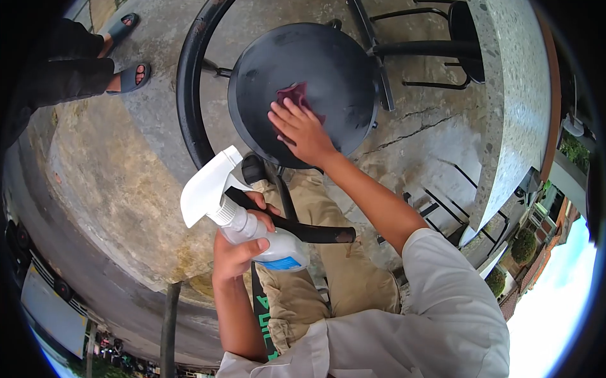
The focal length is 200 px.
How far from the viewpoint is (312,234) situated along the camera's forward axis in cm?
33.4

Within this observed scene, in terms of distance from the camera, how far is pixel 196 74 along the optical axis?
18.0 centimetres

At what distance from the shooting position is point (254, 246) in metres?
0.224

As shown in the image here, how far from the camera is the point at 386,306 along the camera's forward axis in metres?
0.411

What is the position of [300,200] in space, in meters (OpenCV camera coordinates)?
(-0.009, 0.050, 0.869)

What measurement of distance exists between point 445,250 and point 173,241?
1616mm

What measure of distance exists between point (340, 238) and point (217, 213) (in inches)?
9.49

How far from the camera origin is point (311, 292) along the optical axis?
1.797 ft

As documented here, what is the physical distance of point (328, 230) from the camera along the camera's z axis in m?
0.349

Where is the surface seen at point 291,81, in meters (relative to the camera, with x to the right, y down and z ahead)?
(-0.038, -0.355, 0.577)

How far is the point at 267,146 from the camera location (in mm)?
639

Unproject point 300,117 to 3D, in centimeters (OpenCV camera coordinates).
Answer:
(-0.7, -15.9, 42.0)

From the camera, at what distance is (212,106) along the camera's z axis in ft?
2.429

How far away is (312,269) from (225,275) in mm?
1304

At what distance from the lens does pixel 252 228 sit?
230 millimetres

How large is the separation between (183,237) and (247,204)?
130.6 centimetres

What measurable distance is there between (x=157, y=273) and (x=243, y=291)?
1771 mm
